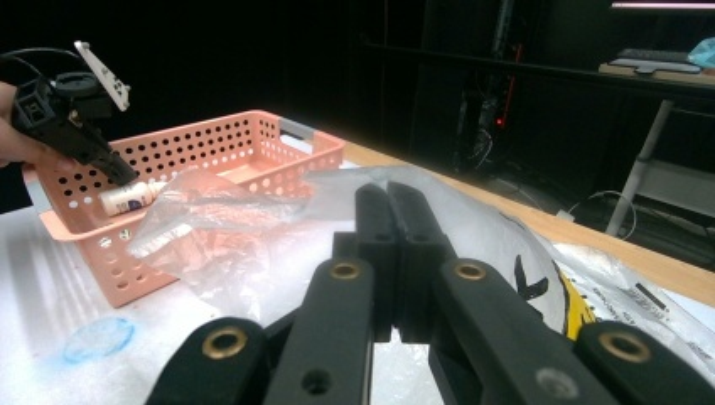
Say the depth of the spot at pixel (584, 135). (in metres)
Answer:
1.61
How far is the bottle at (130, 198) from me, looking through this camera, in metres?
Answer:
0.45
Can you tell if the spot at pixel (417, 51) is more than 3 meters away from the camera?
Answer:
No
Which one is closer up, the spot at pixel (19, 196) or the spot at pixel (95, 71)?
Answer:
spot at pixel (95, 71)
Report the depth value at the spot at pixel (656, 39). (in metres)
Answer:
1.42
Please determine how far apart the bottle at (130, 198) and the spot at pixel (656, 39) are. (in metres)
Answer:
1.85
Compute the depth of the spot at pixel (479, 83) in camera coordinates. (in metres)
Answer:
1.94
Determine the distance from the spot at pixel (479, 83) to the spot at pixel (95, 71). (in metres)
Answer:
1.89
